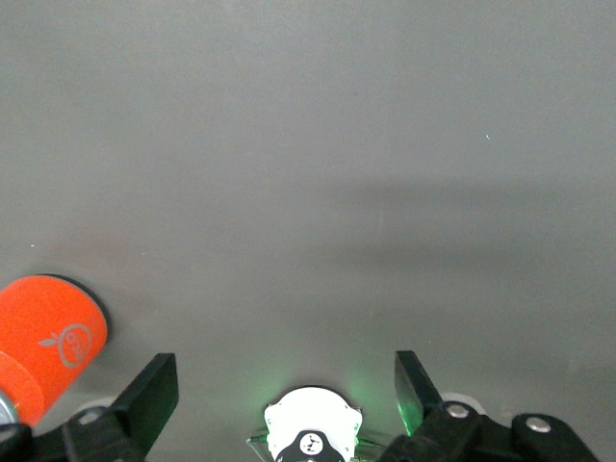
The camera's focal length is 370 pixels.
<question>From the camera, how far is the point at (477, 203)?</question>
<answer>548 mm</answer>
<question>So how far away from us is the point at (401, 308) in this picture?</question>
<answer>624 mm</answer>
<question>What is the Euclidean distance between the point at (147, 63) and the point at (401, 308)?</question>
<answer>527 mm</answer>
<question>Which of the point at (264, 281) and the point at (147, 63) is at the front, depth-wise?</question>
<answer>the point at (147, 63)</answer>
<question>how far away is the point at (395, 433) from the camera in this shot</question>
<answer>737 mm</answer>
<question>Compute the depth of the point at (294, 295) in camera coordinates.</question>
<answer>625 mm</answer>
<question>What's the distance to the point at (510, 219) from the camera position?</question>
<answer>556 mm</answer>
